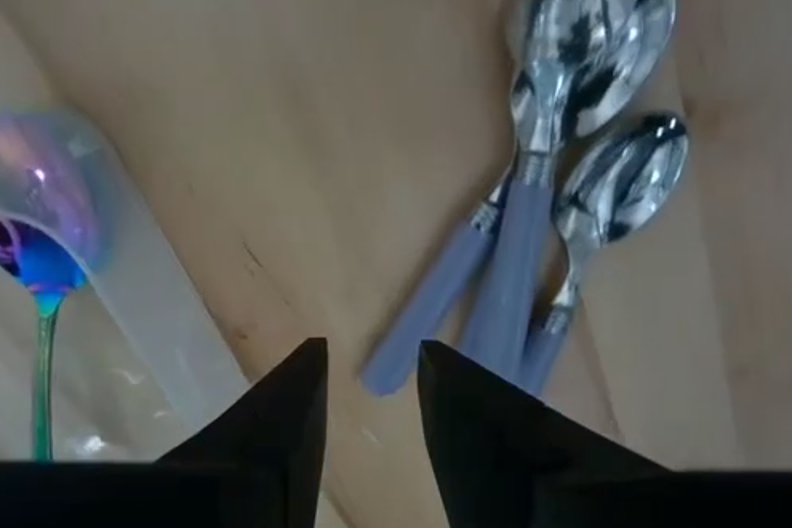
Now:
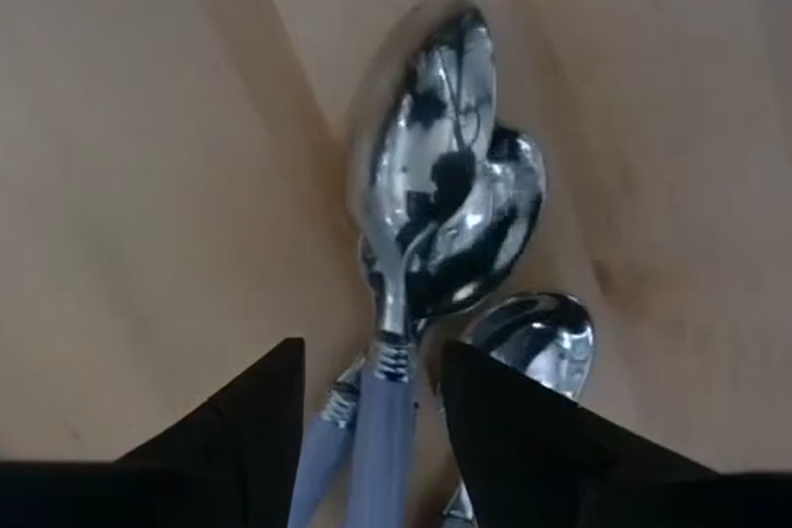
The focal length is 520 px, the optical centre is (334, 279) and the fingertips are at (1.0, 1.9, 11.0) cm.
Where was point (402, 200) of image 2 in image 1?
[554, 46]
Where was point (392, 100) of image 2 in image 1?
out of view
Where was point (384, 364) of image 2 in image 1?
[532, 173]
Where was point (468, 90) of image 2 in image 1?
out of view
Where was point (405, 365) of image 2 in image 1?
[546, 175]
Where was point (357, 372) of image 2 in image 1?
[504, 187]
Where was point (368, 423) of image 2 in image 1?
[511, 225]
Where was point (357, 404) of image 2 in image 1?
[501, 210]
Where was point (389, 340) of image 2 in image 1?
[537, 155]
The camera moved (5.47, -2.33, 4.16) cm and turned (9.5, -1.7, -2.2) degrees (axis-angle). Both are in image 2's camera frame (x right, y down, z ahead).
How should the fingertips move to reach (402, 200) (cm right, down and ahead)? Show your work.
Match in image 1: (554, 46)
Lens distortion: small
Corrected for the turn = (554, 46) rotated by (-9.5, 1.7, 2.2) degrees = (566, 149)
Disparity in x = 566 - 402 = 164 px
Pixels from centre = 566 - 334 = 232 px
Depth = (focal length * move right - pixels from centre * move ahead) / disparity = (520 * 5.47 - 232 * 4.16) / 164 = (2844.4 - 965.12) / 164 = 1879.28 / 164 = 11.5 cm
Right of the camera = (x - centre x) * depth / focal length = (402 - 334) * 11.5 / 520 = 1.5 cm
Down from the camera = (y - centre y) * depth / focal length = (200 - 279) * 11.5 / 520 = -1.7 cm
Offset = (right, down, depth) - fingertips = (1.5, -1.7, 11.5) - (1.0, 1.9, 11.0) = (0.5, -3.6, 0.5) cm
Between the fingers? no
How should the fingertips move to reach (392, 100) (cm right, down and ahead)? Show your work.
Match in image 1: out of view, so can't triangulate
Estimated depth ~ 10.4 cm
Right of the camera = (x - centre x) * depth / focal length = (392 - 334) * 10.4 / 520 = 1.2 cm
Down from the camera = (y - centre y) * depth / focal length = (100 - 279) * 10.4 / 520 = -3.6 cm
Offset = (right, down, depth) - fingertips = (1.2, -3.6, 10.4) - (1.0, 1.9, 11.0) = (0.2, -5.5, -0.6) cm
Between the fingers? no
